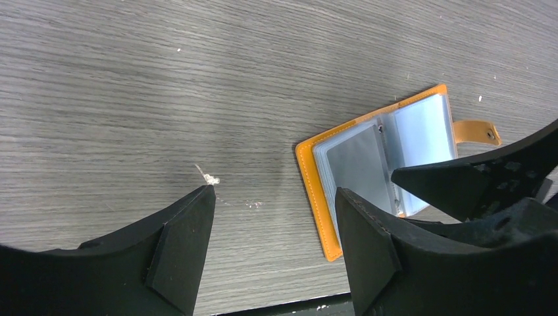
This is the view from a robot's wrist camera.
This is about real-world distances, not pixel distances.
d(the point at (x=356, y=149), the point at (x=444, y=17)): 149 mm
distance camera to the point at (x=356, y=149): 222 mm
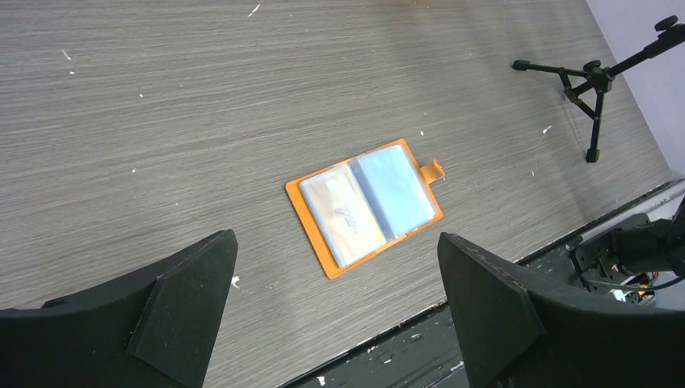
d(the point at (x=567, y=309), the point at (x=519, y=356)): 24 mm
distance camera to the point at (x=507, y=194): 463 mm
